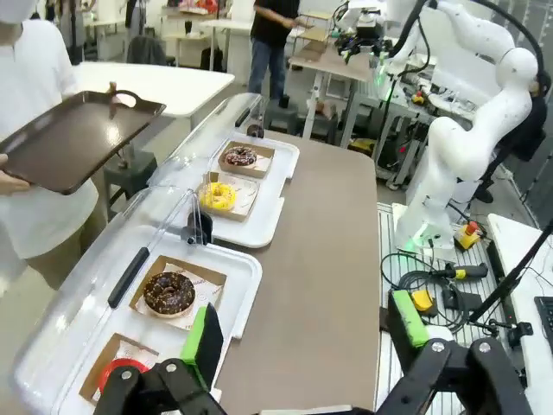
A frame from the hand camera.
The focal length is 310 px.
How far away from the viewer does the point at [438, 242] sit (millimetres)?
935 mm
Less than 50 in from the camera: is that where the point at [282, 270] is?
yes
